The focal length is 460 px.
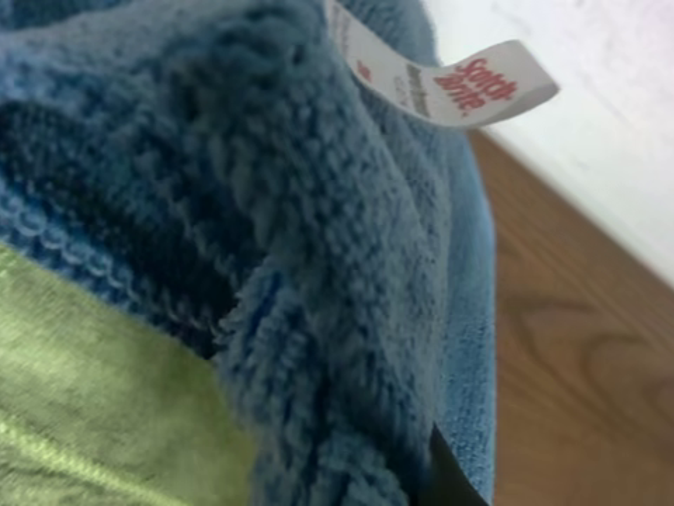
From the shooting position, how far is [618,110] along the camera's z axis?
0.988ft

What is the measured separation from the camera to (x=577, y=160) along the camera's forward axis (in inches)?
14.38

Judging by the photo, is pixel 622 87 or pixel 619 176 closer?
pixel 622 87

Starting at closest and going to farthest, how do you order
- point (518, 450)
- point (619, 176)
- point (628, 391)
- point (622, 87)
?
1. point (622, 87)
2. point (518, 450)
3. point (619, 176)
4. point (628, 391)

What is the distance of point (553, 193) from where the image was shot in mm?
365

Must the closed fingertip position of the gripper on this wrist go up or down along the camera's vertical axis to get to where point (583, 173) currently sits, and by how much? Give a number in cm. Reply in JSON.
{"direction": "up", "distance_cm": 10.2}

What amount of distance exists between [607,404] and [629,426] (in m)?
0.044

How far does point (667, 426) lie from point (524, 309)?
0.240 meters

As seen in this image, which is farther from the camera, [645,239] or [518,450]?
[645,239]

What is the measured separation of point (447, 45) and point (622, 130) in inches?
5.62

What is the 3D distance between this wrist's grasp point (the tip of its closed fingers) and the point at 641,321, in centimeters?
42.6

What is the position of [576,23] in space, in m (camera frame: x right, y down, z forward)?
(0.142, -0.136, 0.257)

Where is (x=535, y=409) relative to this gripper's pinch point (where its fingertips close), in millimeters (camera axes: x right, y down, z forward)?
(149, 89, 250)

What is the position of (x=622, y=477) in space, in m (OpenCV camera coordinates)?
(0.260, 0.204, 0.390)

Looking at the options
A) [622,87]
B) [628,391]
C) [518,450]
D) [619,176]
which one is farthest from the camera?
[628,391]

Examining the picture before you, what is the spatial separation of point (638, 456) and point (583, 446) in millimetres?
85

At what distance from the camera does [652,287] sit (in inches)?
16.63

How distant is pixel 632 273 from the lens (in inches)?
16.09

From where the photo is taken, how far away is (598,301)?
38.4 centimetres

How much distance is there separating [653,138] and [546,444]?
24.7cm

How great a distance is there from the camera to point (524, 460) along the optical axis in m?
0.337

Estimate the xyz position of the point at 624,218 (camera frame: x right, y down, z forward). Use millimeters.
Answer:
(272, -33, 408)

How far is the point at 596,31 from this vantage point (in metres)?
0.257

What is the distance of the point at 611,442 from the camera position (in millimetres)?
385

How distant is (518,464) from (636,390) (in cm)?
16.3

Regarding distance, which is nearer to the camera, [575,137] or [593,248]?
[575,137]
